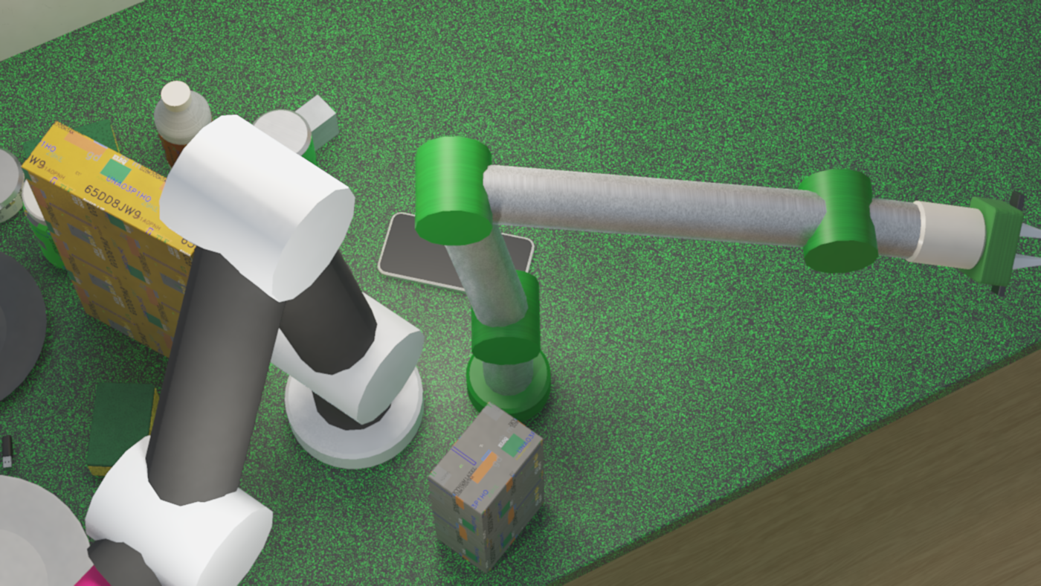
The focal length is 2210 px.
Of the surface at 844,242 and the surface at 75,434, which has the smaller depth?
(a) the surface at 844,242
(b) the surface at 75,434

(a)

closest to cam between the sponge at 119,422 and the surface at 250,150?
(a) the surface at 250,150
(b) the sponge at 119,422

(a)

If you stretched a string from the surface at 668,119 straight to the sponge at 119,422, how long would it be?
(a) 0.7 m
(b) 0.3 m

(a)

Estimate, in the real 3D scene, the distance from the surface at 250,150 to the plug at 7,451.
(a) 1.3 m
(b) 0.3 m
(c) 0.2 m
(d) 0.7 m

(d)

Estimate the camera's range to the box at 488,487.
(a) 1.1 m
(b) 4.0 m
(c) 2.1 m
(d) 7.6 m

(c)

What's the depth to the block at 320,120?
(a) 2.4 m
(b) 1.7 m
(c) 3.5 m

(a)

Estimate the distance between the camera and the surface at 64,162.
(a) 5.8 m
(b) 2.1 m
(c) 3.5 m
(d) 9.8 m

(b)

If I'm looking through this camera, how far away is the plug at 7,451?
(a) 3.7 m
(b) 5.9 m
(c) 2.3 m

(c)

